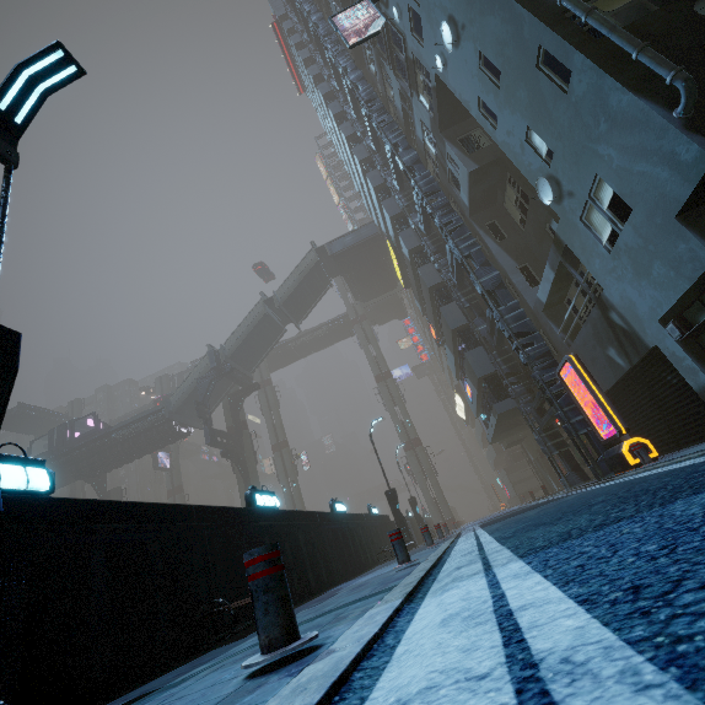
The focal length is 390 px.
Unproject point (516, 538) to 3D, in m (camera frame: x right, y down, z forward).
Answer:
(1.76, 2.00, 4.34)

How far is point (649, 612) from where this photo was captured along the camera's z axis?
39.5 inches

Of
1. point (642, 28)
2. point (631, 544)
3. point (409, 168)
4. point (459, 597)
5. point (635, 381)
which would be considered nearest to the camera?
point (631, 544)

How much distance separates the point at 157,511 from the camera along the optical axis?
18.8 feet

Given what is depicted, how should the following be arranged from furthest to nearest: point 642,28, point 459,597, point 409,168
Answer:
point 409,168 → point 642,28 → point 459,597

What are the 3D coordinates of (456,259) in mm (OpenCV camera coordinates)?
(4837, -4382, 18446)

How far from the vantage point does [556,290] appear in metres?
15.2

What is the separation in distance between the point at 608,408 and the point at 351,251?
30.2m

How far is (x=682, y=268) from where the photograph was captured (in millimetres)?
8490

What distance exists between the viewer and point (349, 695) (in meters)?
1.33

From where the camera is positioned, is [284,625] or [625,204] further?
[625,204]

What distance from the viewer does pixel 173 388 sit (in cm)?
5920

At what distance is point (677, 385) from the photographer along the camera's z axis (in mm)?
10566

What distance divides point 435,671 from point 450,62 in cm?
1795

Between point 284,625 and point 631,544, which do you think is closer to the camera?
point 631,544

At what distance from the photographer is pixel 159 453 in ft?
165

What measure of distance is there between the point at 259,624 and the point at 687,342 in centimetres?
1144

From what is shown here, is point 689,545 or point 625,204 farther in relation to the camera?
point 625,204

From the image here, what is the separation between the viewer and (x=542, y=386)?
1413 cm

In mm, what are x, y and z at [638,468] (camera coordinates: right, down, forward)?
(6934, 2807, 9815)

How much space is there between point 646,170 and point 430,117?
44.0 feet

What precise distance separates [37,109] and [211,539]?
6659mm

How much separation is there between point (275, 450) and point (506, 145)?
144 ft
